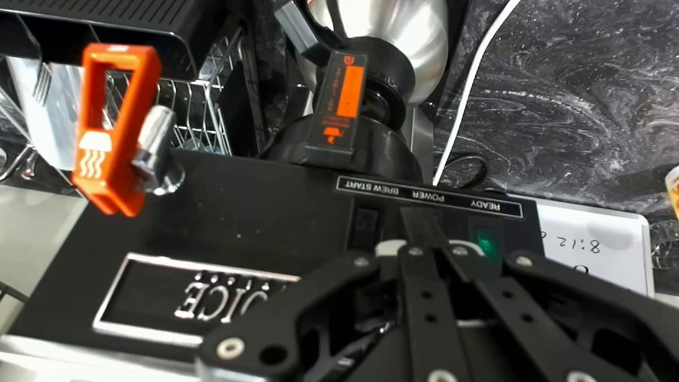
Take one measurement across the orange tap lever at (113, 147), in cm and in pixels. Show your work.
Physical size ≈ 6.6 cm
Opposite edges: (108, 214), (123, 45)
Size in pixels = √((123 - 108)² + (214 - 45)²) = 170 px
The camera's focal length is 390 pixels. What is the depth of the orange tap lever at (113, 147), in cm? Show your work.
Distance from the camera = focal length × physical size / size in pixels = 390 × 6.6 / 170 = 15.1 cm
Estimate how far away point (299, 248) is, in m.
0.174
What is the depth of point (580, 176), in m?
0.686
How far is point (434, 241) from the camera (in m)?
0.137
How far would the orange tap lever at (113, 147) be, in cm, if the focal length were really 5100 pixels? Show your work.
Distance from the camera = focal length × physical size / size in pixels = 5100 × 6.6 / 170 = 198.0 cm
